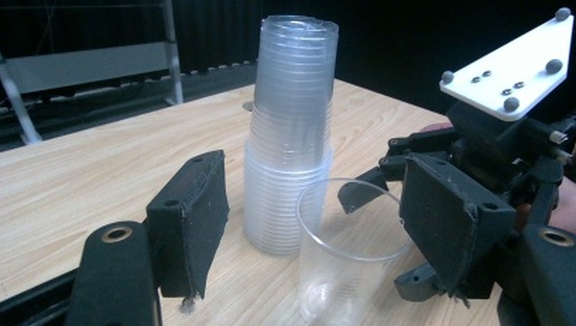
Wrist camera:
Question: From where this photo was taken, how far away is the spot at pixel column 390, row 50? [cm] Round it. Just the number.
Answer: 106

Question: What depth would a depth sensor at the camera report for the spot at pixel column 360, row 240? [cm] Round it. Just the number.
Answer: 22

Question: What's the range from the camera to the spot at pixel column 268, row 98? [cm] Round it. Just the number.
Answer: 20

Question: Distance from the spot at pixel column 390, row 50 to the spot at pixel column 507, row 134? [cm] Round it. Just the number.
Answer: 99

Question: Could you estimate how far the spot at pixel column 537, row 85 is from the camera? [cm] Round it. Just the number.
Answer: 16

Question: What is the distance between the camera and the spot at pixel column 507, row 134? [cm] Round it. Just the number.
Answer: 17

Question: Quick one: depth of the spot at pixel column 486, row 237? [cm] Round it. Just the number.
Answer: 7

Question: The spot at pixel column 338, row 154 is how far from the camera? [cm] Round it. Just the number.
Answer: 42

